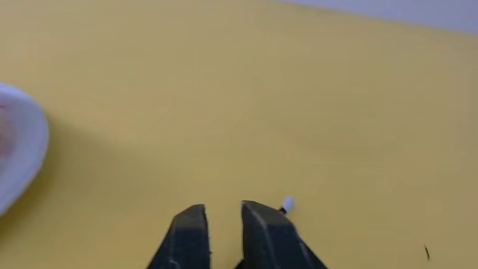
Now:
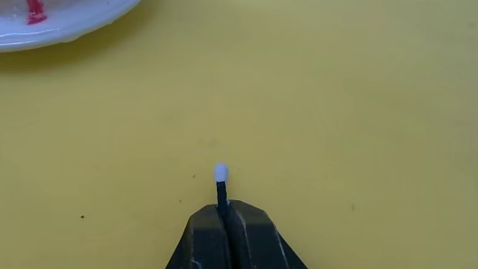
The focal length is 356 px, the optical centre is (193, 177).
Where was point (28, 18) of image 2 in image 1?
out of view
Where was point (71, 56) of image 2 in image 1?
out of view
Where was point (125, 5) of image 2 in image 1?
[17, 189]
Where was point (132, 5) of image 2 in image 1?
[25, 187]
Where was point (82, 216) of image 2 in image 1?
out of view
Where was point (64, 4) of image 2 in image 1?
out of view
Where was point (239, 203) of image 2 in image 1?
on the gripper
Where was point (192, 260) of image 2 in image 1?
on the gripper
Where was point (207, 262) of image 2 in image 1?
on the gripper
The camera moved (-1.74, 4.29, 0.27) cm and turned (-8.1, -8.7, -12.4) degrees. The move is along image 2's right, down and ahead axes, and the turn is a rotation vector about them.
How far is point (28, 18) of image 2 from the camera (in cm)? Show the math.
Same point in image 1: out of view, so can't triangulate
Depth ≈ 13.9 cm
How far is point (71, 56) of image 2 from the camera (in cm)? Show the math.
Same point in image 1: out of view, so can't triangulate
Depth ≈ 14.5 cm
